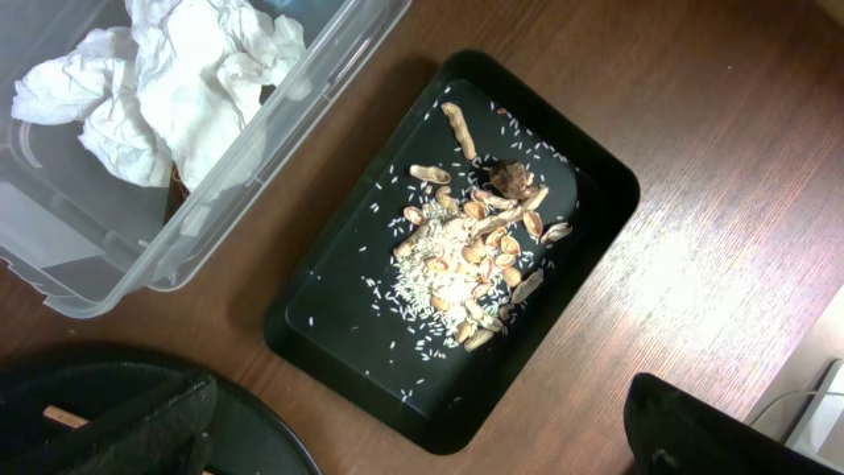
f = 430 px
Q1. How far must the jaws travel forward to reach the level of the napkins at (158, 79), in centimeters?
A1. 22.3 cm.

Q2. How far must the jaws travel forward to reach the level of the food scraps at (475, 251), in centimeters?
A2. 24.7 cm.

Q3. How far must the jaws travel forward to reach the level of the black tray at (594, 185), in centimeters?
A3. 27.8 cm.

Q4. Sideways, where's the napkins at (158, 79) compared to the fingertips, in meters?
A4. Left by 0.172 m.

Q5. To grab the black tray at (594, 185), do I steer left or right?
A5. Right.

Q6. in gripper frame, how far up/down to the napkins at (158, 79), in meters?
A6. Up by 0.049 m.

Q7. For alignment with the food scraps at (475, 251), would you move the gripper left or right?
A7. Right.

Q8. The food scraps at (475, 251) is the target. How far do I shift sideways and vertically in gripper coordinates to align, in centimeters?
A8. Right by 4.6 cm, down by 8.8 cm.

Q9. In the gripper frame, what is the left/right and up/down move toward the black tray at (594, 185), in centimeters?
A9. Right by 14.8 cm, down by 4.0 cm.

